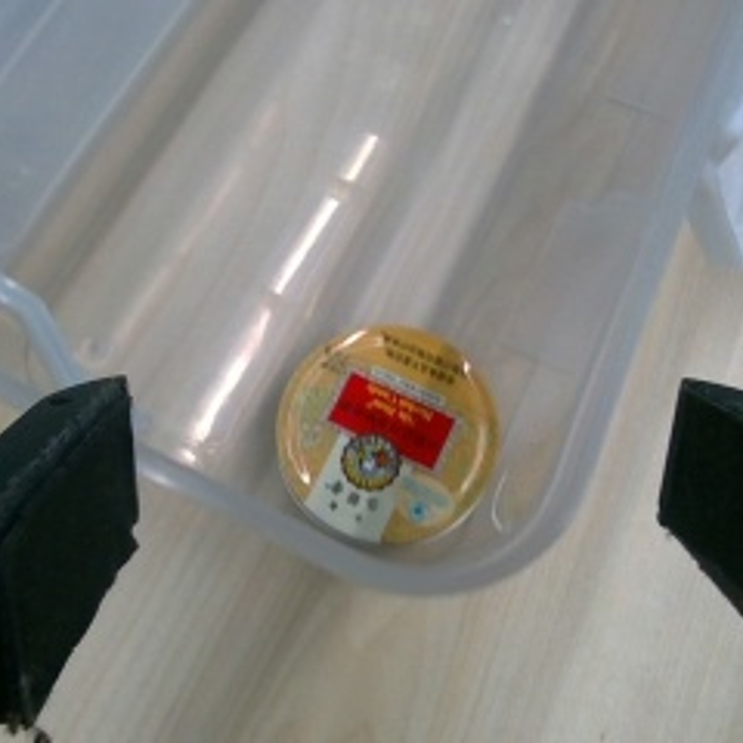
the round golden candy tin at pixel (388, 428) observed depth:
20.8 cm
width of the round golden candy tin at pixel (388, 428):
6.7 cm
